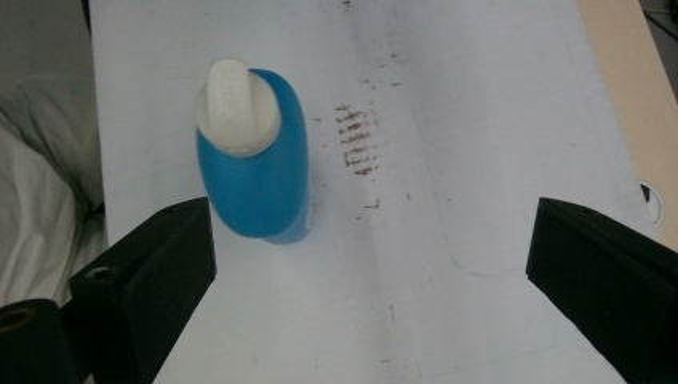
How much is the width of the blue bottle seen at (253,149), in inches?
1.9
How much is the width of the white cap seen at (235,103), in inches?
1.3
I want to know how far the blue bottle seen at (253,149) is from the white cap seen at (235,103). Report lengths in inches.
0.8
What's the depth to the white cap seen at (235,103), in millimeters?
129
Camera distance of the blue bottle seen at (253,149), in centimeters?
14.2
